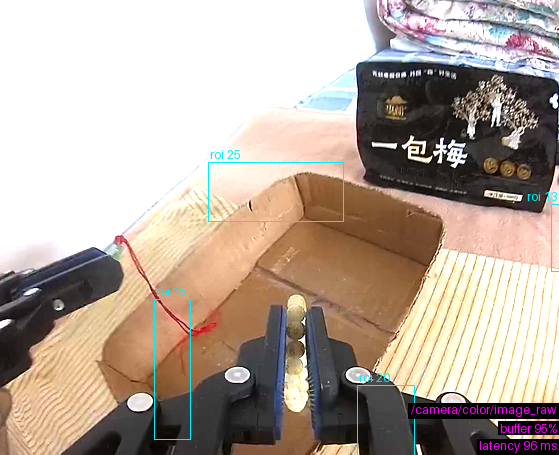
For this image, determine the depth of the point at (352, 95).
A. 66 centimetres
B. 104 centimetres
A.
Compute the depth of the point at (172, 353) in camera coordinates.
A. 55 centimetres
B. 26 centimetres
B.
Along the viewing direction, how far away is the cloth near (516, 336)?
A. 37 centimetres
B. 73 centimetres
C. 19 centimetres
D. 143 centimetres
C.
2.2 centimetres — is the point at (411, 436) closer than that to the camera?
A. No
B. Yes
A.
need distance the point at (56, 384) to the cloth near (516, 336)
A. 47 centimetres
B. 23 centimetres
A.
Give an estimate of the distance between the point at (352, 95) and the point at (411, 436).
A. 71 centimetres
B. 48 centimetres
A.
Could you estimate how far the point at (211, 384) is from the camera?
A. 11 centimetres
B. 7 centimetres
B.
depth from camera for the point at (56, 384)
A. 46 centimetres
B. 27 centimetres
B.
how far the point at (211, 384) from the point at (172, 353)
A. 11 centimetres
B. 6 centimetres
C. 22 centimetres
C.
